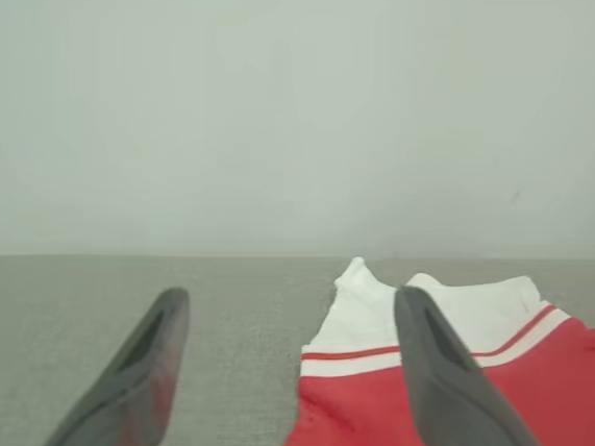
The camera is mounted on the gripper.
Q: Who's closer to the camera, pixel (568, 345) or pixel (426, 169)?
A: pixel (568, 345)
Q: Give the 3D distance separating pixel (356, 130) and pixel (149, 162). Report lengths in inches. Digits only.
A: 8.4
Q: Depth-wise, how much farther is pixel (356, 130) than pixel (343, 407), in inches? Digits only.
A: 12.0
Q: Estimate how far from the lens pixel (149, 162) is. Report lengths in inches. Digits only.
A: 20.6
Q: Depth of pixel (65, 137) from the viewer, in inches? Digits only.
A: 20.0
